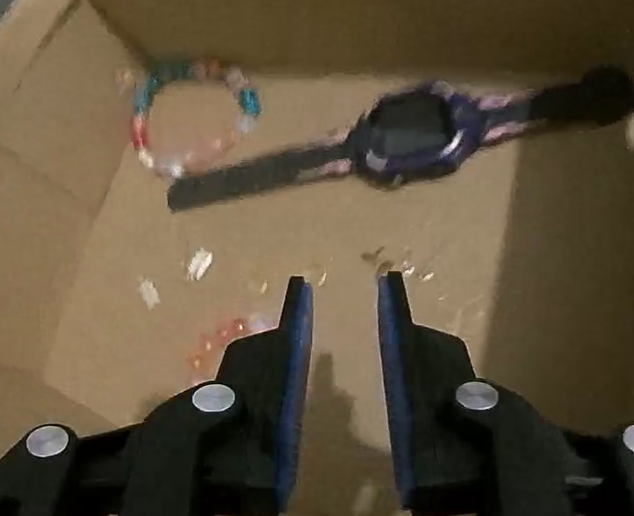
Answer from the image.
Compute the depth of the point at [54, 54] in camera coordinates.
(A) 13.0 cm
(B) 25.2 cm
(B) 25.2 cm
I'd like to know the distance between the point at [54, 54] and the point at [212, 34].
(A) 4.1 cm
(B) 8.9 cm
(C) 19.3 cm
(B) 8.9 cm
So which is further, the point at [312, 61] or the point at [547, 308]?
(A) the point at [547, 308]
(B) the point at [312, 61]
(B) the point at [312, 61]
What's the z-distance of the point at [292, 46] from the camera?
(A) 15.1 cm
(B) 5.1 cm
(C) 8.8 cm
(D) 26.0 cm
(D) 26.0 cm
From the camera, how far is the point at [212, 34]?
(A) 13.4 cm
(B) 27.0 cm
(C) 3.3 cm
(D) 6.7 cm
(B) 27.0 cm
